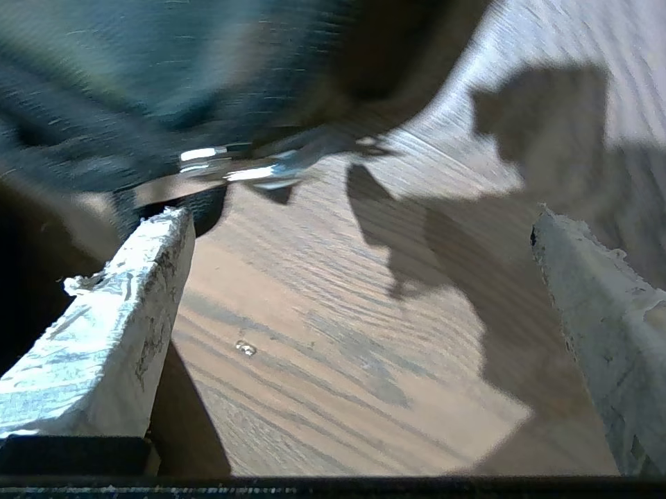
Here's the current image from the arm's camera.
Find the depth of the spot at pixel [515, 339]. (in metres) Its depth is about 0.286m.
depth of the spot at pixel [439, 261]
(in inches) It's roughly 11.0in from the lens.
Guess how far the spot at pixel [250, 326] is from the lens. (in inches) Roughly 13.3in.
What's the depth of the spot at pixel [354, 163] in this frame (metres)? Approximately 0.272m.
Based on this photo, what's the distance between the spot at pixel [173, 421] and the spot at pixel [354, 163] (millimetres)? Roughly 294mm in a straight line.
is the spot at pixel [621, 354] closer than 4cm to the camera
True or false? false
